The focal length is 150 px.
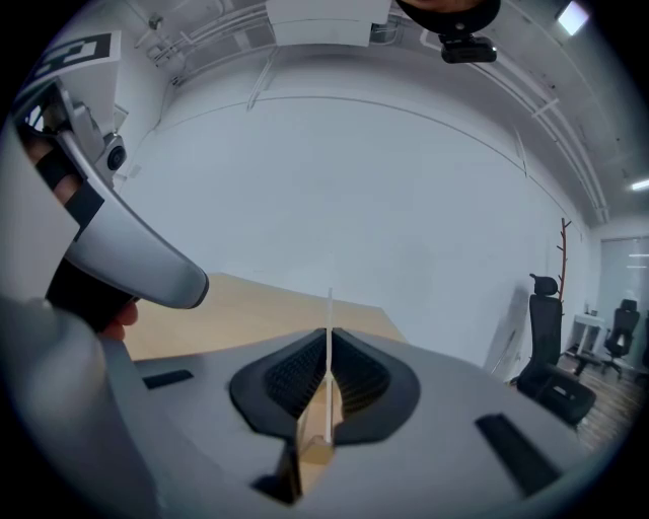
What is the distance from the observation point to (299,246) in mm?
819

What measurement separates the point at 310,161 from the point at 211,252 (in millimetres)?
837

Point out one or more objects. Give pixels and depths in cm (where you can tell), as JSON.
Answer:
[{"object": "card", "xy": [330, 304]}, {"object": "table", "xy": [244, 304], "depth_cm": 50.8}]

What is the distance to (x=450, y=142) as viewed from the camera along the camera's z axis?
2.496 ft

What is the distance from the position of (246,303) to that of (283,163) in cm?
79.0

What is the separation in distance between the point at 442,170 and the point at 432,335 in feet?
3.456

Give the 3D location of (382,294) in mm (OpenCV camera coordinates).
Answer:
(305, 214, 804)

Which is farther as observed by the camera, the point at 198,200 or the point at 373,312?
the point at 198,200

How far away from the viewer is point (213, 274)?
30.07 inches

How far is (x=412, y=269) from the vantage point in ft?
2.607

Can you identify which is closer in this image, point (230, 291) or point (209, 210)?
point (230, 291)

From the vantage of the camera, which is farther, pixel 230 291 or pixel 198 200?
pixel 198 200

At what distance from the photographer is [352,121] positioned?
0.795 m

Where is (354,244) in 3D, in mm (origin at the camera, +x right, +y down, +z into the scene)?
(144, -60, 810)

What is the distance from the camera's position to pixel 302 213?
0.816 m

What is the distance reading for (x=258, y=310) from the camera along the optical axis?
49.0 cm

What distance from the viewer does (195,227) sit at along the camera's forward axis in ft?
2.763

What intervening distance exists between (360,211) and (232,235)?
76.2 centimetres
